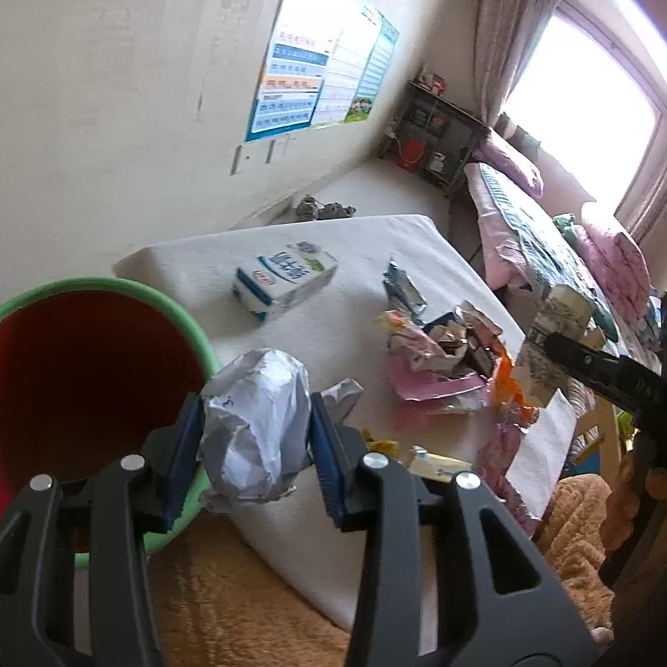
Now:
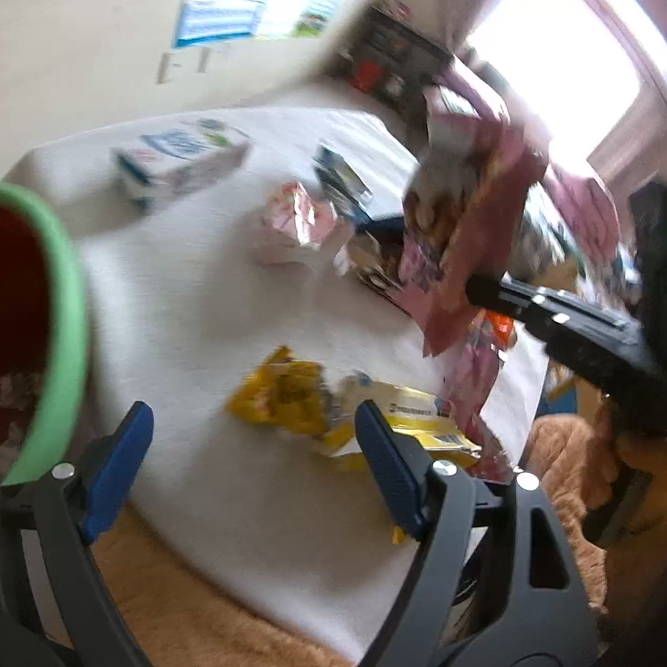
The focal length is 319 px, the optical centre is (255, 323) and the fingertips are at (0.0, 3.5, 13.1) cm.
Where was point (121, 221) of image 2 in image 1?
[245, 329]
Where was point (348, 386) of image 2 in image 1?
[410, 458]
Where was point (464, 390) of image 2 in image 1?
[494, 459]
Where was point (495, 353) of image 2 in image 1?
[518, 429]
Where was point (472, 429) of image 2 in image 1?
[499, 488]
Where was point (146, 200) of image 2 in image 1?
[265, 314]
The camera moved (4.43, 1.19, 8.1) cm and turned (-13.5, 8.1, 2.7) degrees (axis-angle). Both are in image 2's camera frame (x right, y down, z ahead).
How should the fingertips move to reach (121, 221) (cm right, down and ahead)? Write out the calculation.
Same point in image 1: (245, 329)
Lens distortion: too large to triangulate
Depth: about 21.7 cm
Right of the camera: about -10.1 cm
Down from the camera: about -7.7 cm
From the fingertips = (right, down, depth) - fingertips = (-10.1, -7.7, 21.7) - (0.0, 3.5, 13.1) = (-10.1, -11.2, 8.6) cm
Between the fingers? no
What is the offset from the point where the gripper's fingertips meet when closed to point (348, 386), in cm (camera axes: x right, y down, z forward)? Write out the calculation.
Same point in image 1: (410, 458)
Lens distortion: too large to triangulate
Depth: about 17.6 cm
Right of the camera: about 5.4 cm
Down from the camera: about 3.6 cm
From the fingertips = (right, down, depth) - fingertips = (5.4, 3.6, 17.6) - (0.0, 3.5, 13.1) = (5.4, 0.1, 4.5) cm
Between the fingers? no
